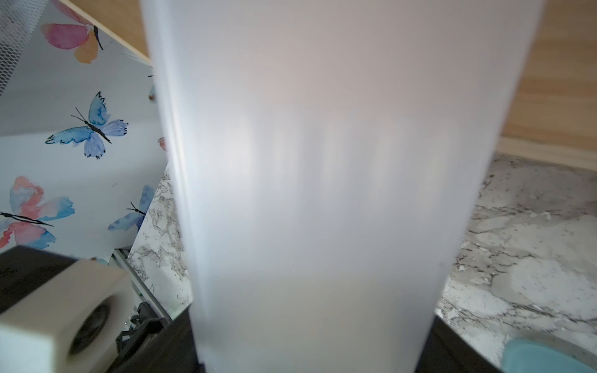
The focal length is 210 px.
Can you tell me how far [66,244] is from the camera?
0.497m

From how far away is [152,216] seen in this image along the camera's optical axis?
539 mm

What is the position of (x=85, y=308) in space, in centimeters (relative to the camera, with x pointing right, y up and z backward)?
(-6.8, -3.7, -6.6)

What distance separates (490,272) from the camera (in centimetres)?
22.9

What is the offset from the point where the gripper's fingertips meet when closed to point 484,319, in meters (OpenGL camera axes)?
(0.196, -0.084, -0.128)

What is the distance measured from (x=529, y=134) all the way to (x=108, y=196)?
2.442ft

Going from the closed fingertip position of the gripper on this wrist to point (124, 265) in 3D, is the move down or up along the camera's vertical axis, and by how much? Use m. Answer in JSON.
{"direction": "down", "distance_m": 0.144}

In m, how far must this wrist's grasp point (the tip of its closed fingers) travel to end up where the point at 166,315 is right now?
0.485

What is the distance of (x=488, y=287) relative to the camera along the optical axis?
227mm

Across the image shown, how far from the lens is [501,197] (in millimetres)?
239

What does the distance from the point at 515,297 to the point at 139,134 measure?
0.776 metres

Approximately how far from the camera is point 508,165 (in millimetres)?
243

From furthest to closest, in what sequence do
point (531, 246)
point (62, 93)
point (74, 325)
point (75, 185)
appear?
point (75, 185), point (62, 93), point (531, 246), point (74, 325)

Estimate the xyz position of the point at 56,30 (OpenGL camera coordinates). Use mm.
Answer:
(-474, 279, -404)

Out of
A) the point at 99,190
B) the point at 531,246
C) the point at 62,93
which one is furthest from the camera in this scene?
the point at 99,190

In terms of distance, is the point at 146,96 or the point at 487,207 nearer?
the point at 487,207

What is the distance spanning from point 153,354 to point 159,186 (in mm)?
592

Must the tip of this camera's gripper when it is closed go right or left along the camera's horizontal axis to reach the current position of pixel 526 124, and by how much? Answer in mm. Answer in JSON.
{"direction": "right", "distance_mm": 83}

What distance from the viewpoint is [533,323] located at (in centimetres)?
20.7

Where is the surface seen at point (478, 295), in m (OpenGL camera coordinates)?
(0.196, -0.113, -0.229)

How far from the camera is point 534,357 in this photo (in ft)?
0.635

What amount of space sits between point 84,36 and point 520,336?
2.729 ft

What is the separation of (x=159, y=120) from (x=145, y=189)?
0.191 meters

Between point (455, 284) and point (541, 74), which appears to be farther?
point (455, 284)

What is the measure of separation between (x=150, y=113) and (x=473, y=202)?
2.363ft

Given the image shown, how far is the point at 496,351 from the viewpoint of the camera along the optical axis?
21.3cm

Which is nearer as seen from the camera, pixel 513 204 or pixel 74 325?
pixel 74 325
